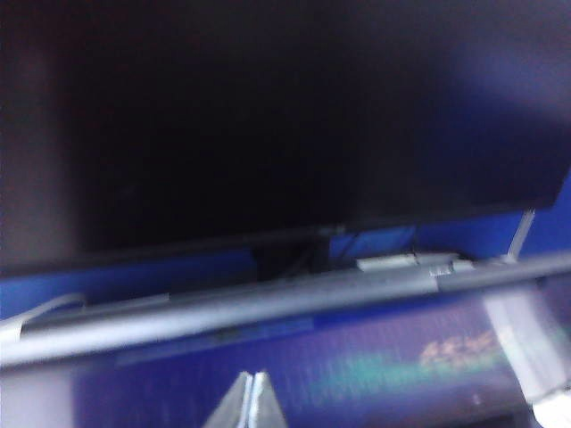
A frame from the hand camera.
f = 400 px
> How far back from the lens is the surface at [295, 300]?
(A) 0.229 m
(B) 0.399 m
(B)
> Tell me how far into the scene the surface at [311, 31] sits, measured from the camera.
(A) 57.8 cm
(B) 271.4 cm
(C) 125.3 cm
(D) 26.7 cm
(D)
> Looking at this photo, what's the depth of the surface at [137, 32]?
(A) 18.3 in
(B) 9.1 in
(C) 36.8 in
(B)
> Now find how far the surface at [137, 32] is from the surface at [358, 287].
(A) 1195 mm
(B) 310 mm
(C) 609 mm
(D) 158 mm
(B)
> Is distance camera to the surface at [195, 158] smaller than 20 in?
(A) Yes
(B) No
(A)
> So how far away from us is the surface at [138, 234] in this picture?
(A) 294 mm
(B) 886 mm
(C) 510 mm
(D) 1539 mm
(A)
